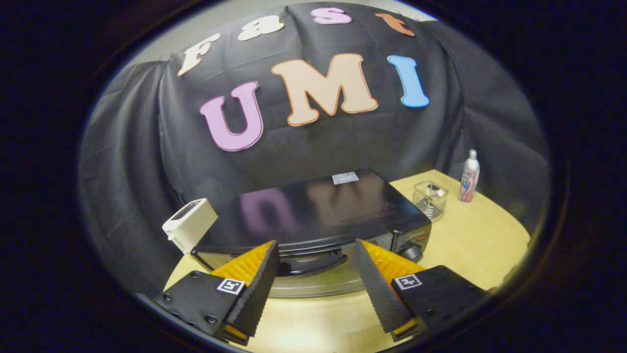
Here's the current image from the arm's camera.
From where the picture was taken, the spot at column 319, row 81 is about 18.5 inches away.
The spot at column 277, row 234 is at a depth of 7.1 inches.
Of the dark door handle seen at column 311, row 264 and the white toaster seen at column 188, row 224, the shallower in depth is the dark door handle.
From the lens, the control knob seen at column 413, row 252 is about 6.0 inches away.
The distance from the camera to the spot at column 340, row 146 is 23.5 inches.
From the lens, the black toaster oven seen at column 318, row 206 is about 9.0 inches away.
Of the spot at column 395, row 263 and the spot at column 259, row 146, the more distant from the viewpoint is the spot at column 259, row 146.
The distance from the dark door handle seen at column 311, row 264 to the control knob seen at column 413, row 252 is 4.8 inches.
